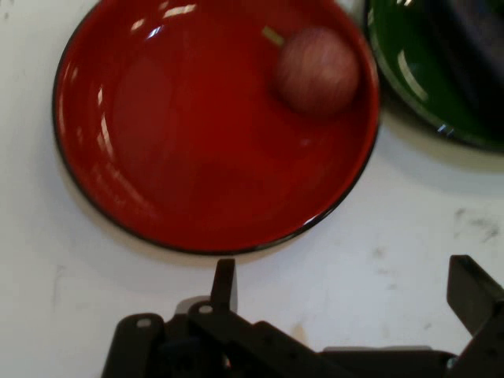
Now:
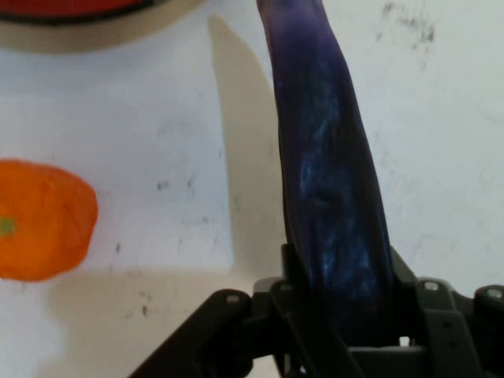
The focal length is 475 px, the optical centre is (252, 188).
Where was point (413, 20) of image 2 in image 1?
[480, 220]
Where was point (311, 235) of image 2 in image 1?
out of view
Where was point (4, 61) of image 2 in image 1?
[182, 278]
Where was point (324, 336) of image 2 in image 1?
on the gripper
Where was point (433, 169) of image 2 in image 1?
out of view
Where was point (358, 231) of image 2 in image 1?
out of view
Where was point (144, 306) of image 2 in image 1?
out of view
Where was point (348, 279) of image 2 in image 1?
out of view
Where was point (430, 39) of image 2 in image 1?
[496, 234]
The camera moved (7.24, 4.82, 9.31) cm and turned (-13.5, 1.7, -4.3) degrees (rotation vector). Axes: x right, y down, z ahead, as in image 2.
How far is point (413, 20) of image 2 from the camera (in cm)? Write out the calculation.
Match in image 1: (480, 220)
Lens distortion: small
Corrected for the turn = (480, 220) rotated by (13.5, -1.7, 4.3) degrees = (466, 124)
Disparity in y = 124 − 20 = 104 px
Pixels from centre = 124 − 188 = -64 px
Depth = (focal length × move down − pixels from centre × move ahead) / disparity = (475 × 4.82 − (-64) × 9.31) / 104 = (2289.5 − (-595.84)) / 104 = 2885.34 / 104 = 27.7 cm
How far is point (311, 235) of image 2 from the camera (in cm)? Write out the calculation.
Match in image 1: out of view, so can't triangulate
Estimated depth ≈ 15.2 cm
